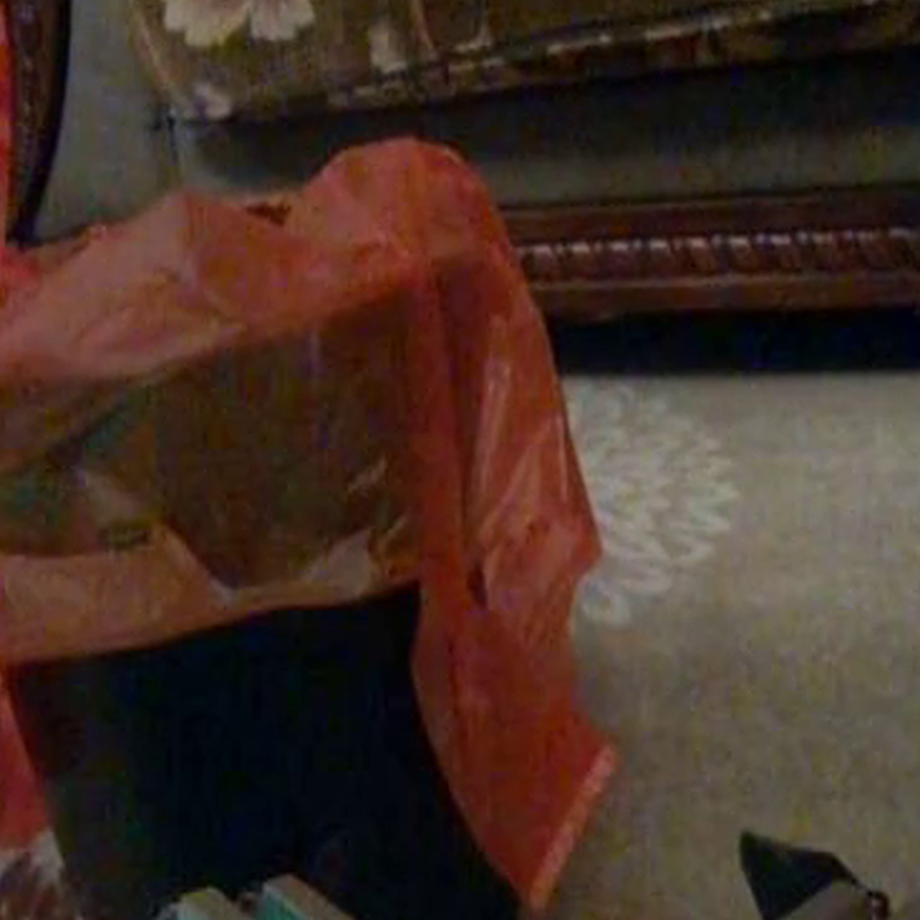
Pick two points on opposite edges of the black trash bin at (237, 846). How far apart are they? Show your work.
Physical span ≈ 15.7 cm
Edges: (73, 892), (447, 789)
Span in the image = √((447 - 73)² + (892 - 789)²) = 388 px
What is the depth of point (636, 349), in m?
1.024
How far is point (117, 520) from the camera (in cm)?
24.3
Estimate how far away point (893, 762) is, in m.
0.487
